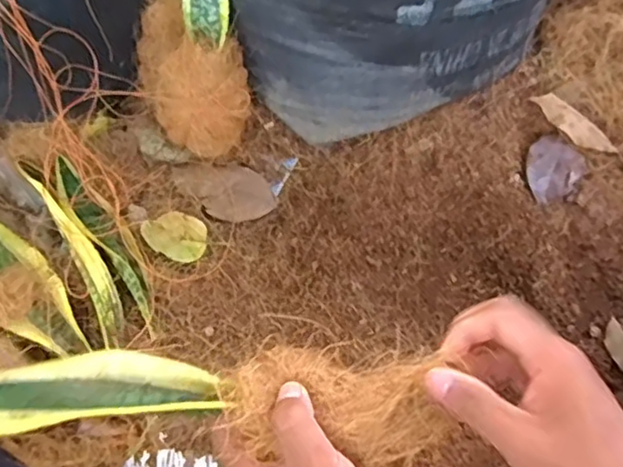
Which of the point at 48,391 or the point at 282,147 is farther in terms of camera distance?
the point at 282,147

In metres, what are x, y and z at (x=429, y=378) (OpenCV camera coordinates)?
(0.067, 0.083, 0.372)

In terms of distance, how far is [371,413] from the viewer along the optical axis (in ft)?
1.199

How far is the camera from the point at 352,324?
24.12 inches

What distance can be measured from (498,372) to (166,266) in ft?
1.031

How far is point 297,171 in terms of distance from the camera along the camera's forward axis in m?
0.662

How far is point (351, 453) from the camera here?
36.7 cm

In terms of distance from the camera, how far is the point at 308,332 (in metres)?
0.597

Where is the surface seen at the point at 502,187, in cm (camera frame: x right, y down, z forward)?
(18.4, -4.5, 64.1)

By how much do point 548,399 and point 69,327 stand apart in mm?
404

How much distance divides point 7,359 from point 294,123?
357 mm

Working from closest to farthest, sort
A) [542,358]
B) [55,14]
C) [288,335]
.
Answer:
[542,358]
[55,14]
[288,335]

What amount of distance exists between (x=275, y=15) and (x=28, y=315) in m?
0.348

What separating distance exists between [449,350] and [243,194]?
32.4cm

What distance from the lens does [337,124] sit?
2.142 ft

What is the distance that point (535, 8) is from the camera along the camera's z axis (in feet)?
2.055

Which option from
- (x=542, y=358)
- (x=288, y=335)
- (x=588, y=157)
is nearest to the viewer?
(x=542, y=358)

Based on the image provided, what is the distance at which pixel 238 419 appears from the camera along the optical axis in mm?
361

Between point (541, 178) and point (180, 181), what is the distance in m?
0.356

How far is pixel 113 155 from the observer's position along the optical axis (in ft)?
2.138

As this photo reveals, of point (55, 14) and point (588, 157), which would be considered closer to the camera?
point (55, 14)

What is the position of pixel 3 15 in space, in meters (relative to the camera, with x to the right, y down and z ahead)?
(-0.247, -0.175, 0.495)

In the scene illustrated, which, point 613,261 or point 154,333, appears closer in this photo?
point 154,333
